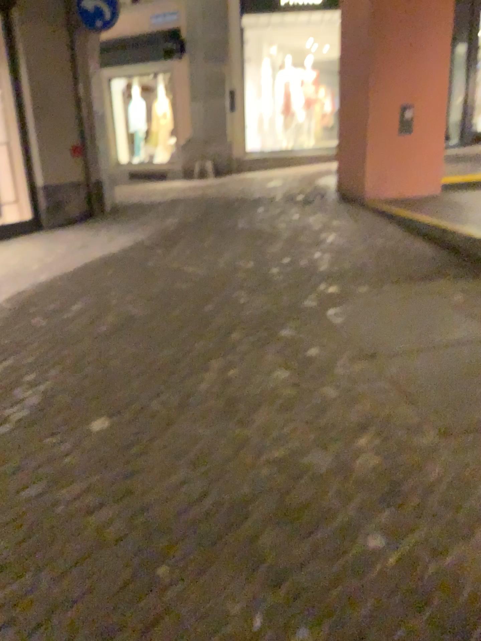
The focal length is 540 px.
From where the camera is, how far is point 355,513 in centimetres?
177

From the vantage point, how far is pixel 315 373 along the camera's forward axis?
2.72m

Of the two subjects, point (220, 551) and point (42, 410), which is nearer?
point (220, 551)

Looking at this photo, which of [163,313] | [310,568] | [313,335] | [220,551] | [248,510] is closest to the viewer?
[310,568]

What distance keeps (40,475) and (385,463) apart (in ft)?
4.38

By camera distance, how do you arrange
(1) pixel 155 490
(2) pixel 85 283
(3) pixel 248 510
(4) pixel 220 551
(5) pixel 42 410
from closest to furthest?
(4) pixel 220 551 → (3) pixel 248 510 → (1) pixel 155 490 → (5) pixel 42 410 → (2) pixel 85 283

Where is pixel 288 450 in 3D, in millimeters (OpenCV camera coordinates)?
(192, 543, 2135)

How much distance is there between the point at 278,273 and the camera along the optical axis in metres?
4.29

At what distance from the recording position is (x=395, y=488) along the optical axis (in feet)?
6.13

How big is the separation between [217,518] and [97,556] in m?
0.40

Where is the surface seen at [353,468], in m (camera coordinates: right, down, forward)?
(0.42, 0.57, 1.99)

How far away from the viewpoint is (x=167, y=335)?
3.36 meters

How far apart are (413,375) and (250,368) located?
2.68 ft

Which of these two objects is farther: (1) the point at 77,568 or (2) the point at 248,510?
(2) the point at 248,510

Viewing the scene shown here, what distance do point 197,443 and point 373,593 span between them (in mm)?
962

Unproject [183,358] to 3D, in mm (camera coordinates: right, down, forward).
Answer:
(-318, 251, 3033)

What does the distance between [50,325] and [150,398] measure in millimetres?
1472

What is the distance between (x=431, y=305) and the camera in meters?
3.36

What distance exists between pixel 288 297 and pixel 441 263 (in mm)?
1283

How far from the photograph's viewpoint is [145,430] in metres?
2.36

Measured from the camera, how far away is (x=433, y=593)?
4.78ft

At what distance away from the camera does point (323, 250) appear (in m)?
4.73

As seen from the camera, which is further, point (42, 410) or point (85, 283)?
point (85, 283)
